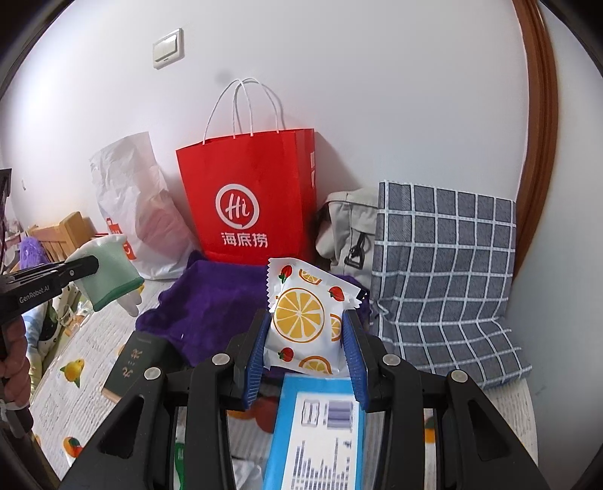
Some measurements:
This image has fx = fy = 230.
Out of the beige backpack at <347, 230> and the blue box at <320, 426>, closest to the camera is the blue box.
The grey checked cushion at <445, 279> and the dark green book at <132, 366> sit about 46.4 cm from each other.
Of the two, the grey checked cushion at <445, 279> and the dark green book at <132, 366>, the farther is the grey checked cushion.
From where the picture was taken, the purple cloth at <211, 302> is about 40.2 cm away.
Straight-line distance, the beige backpack at <347, 230> to the blue box at <320, 426>: 29.5 cm.
Between pixel <445, 372> and pixel <409, 280>, the one that lies farther from the camera is pixel <409, 280>.
As the crow flies, the purple cloth at <211, 302> to pixel <140, 148> is 32.6 cm.
